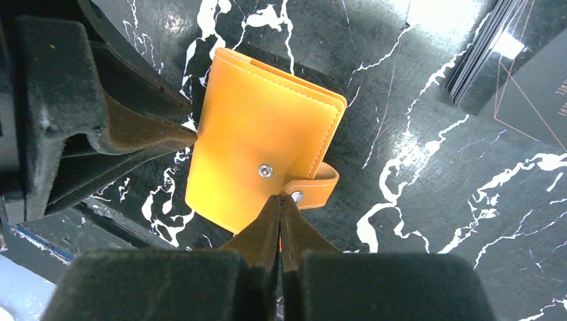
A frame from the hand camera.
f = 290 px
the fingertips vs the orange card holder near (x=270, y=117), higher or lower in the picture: Lower.
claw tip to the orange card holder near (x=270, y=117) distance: 4.3 cm.
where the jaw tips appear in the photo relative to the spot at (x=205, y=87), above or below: Below.
